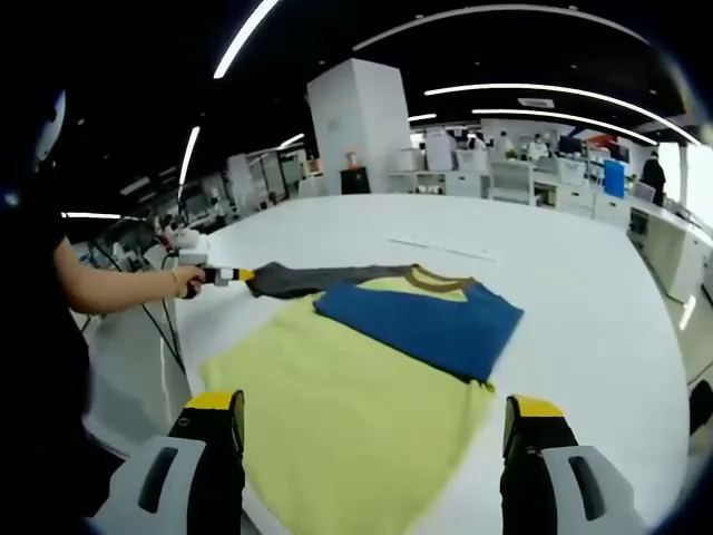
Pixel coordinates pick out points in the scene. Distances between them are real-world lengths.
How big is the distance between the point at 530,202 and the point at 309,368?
89.89 inches

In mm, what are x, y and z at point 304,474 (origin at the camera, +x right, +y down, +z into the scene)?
(-62, 178, 166)

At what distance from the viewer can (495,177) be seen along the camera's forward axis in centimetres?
186.2

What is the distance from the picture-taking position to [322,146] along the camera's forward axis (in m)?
2.993

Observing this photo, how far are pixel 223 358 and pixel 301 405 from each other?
18.2cm

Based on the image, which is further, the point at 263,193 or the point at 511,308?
the point at 263,193

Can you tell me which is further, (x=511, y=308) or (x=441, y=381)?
(x=511, y=308)

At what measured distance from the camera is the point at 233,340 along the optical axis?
0.364 meters

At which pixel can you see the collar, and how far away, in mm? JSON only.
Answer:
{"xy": [439, 280], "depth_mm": 417}

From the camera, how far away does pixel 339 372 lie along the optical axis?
27.7 centimetres

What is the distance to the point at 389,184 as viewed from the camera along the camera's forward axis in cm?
293.4

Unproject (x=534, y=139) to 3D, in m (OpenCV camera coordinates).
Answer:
(4.204, -3.755, 4.077)

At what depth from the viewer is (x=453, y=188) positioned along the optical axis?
86.97 inches

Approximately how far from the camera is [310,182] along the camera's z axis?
2.003 meters

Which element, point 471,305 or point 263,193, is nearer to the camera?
point 471,305

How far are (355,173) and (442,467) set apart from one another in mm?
2995

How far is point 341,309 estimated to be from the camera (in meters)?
0.382

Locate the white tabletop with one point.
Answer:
[578, 280]

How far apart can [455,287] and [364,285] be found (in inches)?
6.32
